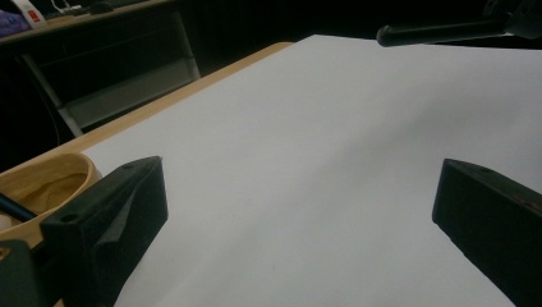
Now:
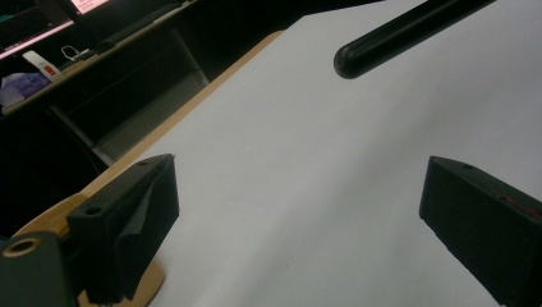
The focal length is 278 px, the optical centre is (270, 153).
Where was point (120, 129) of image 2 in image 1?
[95, 97]
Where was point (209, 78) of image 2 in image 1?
[199, 69]
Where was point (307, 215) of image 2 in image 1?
[297, 224]
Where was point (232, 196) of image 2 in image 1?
[221, 190]
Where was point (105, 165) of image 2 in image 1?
[69, 131]
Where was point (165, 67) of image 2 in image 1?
[158, 46]
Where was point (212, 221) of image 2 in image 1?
[197, 212]
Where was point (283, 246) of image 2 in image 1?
[269, 250]
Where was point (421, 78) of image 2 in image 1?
[419, 120]
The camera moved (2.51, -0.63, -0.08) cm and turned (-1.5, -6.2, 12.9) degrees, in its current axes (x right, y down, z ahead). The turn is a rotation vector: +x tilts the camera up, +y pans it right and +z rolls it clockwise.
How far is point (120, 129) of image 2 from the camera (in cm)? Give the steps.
Match in image 1: (95, 97)
Lens distortion: small
With the camera's turn undone = (95, 97) rotated by (1.5, 6.2, -12.9) degrees = (126, 128)
Disparity in x = 126 - 120 = 6 px, too small to triangulate
Estimated depth ≈ 153.7 cm
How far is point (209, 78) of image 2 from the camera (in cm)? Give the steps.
Match in image 1: (199, 69)
Lens distortion: small
With the camera's turn undone = (199, 69) rotated by (1.5, 6.2, -12.9) degrees = (212, 78)
Disparity in x = 212 - 209 = 3 px, too small to triangulate
Estimated depth ≈ 177.7 cm
